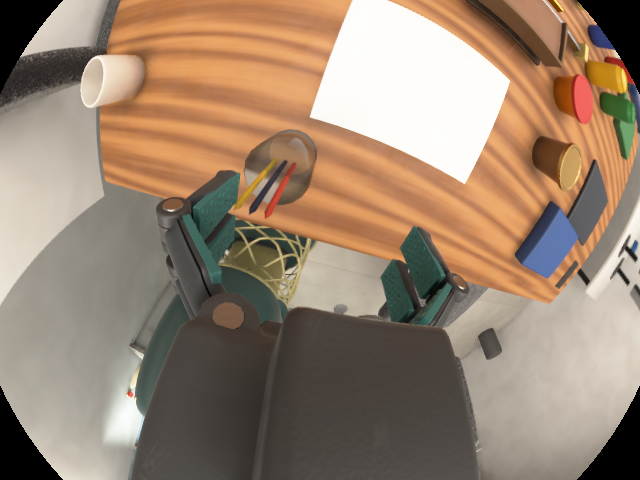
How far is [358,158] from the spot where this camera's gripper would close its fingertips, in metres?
0.207

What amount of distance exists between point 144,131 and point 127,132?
0.056m

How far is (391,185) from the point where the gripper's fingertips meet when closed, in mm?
231

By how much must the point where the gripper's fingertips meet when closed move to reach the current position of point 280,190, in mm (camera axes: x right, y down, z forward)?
(-35, -38, 46)

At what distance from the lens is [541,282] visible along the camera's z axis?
458 mm

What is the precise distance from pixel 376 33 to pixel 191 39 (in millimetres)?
275

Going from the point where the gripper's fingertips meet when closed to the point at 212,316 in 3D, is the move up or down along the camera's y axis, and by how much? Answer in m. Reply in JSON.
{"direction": "down", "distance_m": 0.024}

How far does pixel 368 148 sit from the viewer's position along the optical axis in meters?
0.287

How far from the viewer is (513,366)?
1617 millimetres

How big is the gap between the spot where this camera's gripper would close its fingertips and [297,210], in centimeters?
22.6

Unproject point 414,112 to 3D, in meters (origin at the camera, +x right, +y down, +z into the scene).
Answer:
(0.135, -0.183, 0.245)

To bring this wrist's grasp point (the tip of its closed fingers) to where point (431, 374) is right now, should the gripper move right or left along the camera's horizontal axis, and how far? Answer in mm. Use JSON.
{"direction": "right", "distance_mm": 17}

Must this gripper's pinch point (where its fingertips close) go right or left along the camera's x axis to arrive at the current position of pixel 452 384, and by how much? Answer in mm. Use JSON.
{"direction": "right", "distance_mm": 21}

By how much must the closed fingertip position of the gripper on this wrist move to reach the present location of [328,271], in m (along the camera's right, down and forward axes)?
(0.059, 0.224, 1.326)

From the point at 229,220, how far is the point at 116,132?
0.437 m

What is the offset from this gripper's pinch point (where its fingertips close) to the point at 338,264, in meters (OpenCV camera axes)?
(0.125, 0.171, 1.283)

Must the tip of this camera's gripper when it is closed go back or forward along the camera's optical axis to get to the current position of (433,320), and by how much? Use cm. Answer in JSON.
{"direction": "back", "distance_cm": 6.9}

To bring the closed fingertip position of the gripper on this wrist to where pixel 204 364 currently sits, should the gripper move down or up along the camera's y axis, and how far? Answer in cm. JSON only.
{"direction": "down", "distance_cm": 3.1}

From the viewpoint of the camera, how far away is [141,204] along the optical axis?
3.080ft

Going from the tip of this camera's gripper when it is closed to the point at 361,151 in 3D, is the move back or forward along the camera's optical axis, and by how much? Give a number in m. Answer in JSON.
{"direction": "forward", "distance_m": 0.154}
